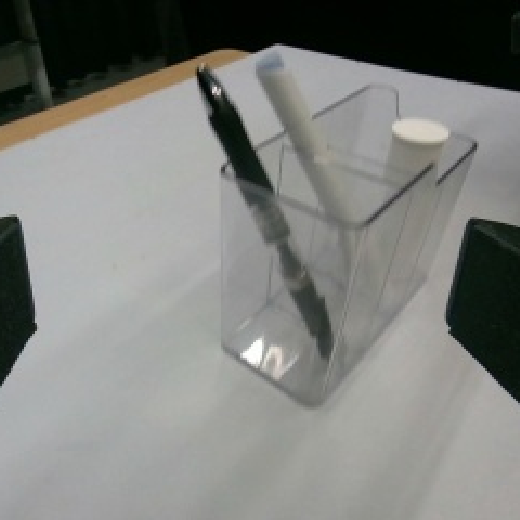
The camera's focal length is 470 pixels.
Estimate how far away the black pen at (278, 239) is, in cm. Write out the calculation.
True size ≈ 12.2 cm
Edges: (201, 65), (329, 352)
Size in pixels = √((329 - 201)² + (352 - 65)²) = 314 px
Distance from the camera = focal length × true size / size in pixels = 470 × 12.2 / 314 = 18.3 cm
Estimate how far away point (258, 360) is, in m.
0.22
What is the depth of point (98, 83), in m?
2.42
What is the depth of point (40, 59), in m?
1.74
